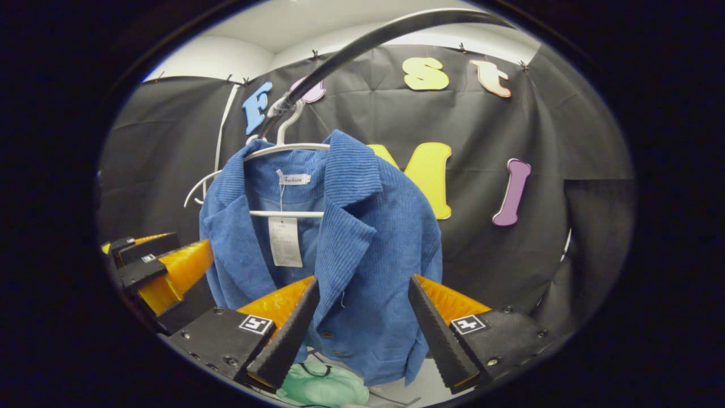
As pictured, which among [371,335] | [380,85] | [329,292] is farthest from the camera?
[380,85]

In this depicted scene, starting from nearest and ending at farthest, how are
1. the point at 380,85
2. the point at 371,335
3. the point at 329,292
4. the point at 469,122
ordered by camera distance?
the point at 329,292 → the point at 371,335 → the point at 469,122 → the point at 380,85

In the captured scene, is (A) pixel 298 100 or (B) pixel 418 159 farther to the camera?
(B) pixel 418 159

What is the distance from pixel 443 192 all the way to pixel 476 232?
21.1cm

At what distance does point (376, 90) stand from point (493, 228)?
0.78m

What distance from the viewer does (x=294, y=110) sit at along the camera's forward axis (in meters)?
0.21

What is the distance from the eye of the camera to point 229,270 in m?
0.18

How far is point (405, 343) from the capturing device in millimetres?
199

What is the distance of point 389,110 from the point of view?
1.971 feet

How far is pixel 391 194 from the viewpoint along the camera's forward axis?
0.20m

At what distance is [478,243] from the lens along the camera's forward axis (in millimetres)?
576

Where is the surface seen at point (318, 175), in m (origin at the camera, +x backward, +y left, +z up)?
(-0.228, 0.060, 0.049)

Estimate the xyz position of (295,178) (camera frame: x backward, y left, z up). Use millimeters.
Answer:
(-237, 96, 47)

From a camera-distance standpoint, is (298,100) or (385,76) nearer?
(298,100)

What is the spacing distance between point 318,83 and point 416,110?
555 mm

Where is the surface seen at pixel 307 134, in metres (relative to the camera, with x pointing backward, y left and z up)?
(-0.688, 0.242, 0.358)

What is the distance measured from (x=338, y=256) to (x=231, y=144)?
1.09m

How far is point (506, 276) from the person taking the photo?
22.09 inches

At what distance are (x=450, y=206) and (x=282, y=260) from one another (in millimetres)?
549

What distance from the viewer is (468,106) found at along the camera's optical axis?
1.692 feet

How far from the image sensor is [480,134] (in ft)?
1.70

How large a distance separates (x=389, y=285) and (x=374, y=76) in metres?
0.86

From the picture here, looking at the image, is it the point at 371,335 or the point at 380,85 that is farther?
the point at 380,85
